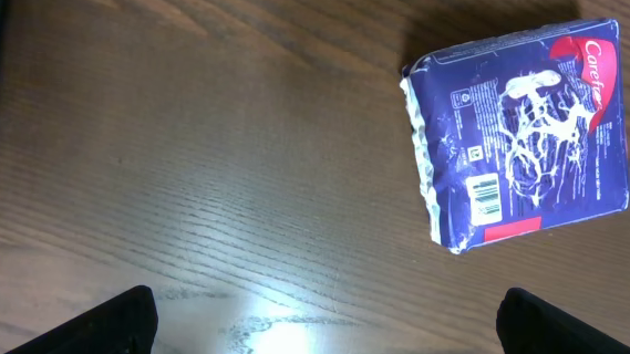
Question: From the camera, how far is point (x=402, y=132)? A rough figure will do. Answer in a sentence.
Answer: Its depth is about 0.27 m.

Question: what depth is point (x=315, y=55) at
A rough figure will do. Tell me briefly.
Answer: About 0.26 m.

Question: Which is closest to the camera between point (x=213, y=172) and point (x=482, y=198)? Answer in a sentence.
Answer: Point (x=482, y=198) is closest.

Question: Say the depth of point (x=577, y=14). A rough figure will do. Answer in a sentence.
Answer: It's roughly 0.26 m from the lens.

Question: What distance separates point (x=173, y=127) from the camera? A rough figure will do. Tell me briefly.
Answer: Maybe 0.26 m.

